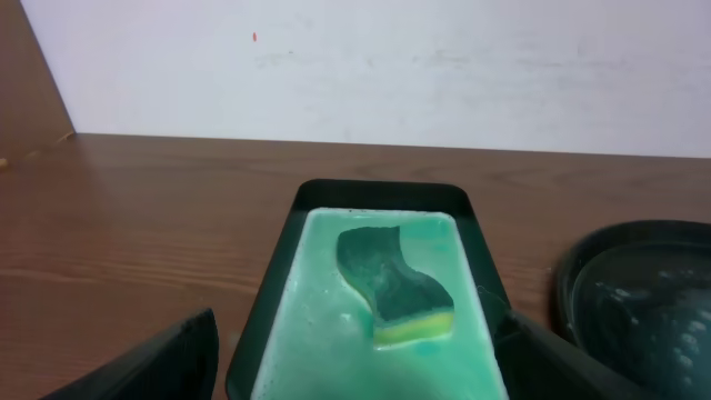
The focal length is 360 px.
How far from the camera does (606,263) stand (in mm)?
350

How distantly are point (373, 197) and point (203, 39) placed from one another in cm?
36.6

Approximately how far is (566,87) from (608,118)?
93 millimetres

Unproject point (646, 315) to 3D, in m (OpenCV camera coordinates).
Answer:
(0.242, 0.096, 0.300)

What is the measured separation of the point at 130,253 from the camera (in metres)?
0.366

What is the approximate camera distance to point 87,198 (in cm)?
45.9

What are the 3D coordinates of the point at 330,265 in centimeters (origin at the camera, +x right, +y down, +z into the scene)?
(-2.7, 6.2, 34.9)

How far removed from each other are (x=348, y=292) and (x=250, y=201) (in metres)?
0.203

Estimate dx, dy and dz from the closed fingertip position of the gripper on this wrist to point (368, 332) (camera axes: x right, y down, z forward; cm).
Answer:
(0.9, 7.0, 18.8)

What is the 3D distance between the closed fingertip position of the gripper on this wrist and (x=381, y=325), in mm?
181

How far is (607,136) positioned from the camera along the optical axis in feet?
1.891

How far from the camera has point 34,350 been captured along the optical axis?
10.64 inches

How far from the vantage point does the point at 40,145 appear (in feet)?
1.923

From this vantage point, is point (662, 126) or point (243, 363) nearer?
point (243, 363)

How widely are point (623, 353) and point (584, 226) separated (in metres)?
0.185

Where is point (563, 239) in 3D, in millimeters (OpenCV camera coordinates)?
(228, 43, 398)

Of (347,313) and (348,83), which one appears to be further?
(348,83)

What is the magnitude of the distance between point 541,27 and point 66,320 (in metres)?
0.635

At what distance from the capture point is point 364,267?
1.014ft

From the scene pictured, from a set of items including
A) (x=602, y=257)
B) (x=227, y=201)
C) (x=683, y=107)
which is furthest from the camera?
(x=683, y=107)

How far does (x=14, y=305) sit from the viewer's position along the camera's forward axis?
30.8 centimetres

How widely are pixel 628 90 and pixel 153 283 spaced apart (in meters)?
0.677

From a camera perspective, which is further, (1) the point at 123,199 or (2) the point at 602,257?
(1) the point at 123,199

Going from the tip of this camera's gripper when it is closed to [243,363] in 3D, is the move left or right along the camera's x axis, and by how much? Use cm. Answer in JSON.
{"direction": "left", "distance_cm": 8.1}

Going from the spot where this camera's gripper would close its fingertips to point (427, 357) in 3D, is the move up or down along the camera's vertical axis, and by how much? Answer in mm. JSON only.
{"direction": "down", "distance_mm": 82}

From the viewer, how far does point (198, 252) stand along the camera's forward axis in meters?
0.369

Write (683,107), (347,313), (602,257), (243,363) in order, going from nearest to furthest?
(243,363), (347,313), (602,257), (683,107)
